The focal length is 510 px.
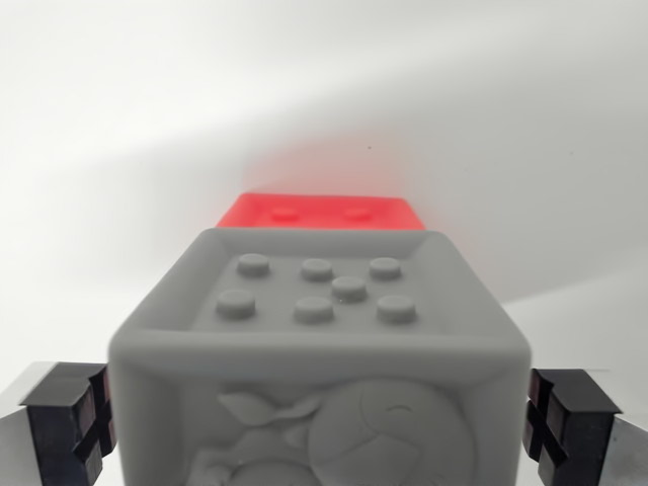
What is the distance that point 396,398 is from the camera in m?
0.068

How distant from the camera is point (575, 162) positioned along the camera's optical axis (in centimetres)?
16.1

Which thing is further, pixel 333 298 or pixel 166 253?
pixel 166 253

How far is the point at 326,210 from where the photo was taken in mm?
153

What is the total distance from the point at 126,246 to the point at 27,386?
8.1cm

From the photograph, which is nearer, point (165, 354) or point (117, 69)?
point (165, 354)

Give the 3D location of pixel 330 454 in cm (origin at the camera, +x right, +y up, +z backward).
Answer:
(0.0, -2.9, -7.1)

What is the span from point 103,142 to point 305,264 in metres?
0.102

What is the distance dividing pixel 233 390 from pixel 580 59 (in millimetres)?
141

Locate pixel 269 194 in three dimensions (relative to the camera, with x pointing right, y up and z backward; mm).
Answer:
(-20, 16, -163)

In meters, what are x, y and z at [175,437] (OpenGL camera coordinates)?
(-0.021, -0.026, -0.071)

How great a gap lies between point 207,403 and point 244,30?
11.7 cm

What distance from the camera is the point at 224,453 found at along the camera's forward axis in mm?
72

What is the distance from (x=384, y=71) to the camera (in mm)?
153

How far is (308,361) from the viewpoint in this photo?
0.222ft

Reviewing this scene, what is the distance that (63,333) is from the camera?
0.586ft

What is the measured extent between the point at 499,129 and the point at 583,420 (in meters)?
0.096

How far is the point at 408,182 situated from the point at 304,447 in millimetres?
107

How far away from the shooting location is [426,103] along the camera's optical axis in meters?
0.156

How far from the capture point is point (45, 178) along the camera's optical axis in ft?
0.534

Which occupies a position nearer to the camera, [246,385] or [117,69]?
[246,385]
